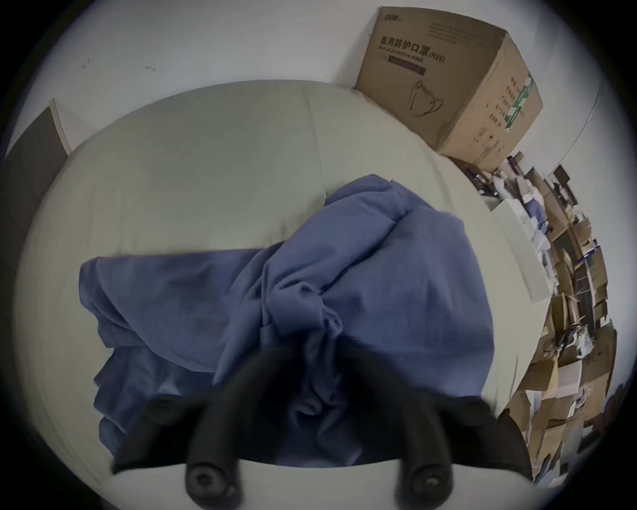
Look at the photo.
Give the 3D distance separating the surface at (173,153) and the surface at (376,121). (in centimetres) around 49.2cm
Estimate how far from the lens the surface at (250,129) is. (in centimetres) around 27.9cm
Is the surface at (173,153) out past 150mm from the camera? yes
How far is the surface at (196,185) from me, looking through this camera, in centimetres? around 19.6cm
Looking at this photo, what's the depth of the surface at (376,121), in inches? around 16.6in
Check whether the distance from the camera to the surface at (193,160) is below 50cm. yes
